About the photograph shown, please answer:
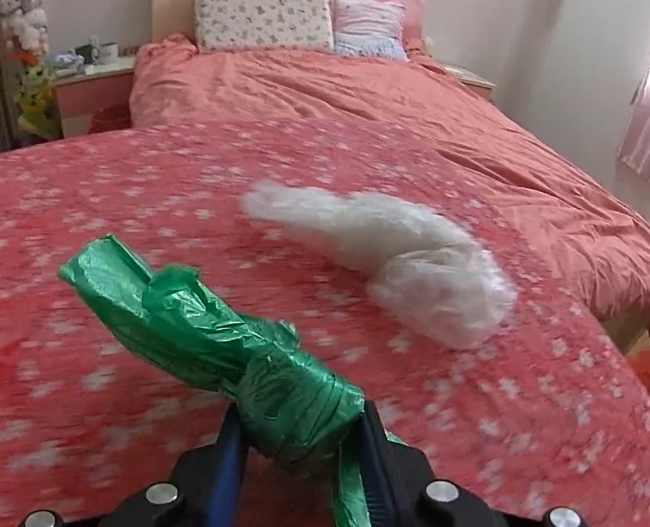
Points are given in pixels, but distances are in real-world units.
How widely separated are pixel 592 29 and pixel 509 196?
2315 mm

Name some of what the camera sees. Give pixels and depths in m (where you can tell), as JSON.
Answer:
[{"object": "crumpled clear white plastic bag", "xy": [400, 265]}, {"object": "crumpled green plastic bag", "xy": [212, 345], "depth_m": 0.107}]

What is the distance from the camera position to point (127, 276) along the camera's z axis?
11.4 centimetres

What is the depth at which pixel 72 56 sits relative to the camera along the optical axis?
1530 mm

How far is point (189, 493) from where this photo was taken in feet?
0.228

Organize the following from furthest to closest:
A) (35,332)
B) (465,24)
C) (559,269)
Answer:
(465,24)
(559,269)
(35,332)

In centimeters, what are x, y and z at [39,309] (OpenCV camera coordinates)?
(-13.9, 1.9, 16.7)

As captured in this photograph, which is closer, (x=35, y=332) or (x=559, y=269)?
(x=35, y=332)

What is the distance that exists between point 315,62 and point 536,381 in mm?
1796

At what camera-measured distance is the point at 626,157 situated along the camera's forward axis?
2.017 meters

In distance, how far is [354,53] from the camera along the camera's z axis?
1.904 metres

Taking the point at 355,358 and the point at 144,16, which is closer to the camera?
the point at 355,358

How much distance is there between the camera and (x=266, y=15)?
1723mm

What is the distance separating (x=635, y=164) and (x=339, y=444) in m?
2.742

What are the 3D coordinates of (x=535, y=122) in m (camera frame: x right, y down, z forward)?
(1.578, -1.099, 2.714)

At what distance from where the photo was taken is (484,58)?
2.549 m

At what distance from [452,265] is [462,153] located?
1035mm

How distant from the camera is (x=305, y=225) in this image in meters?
0.209
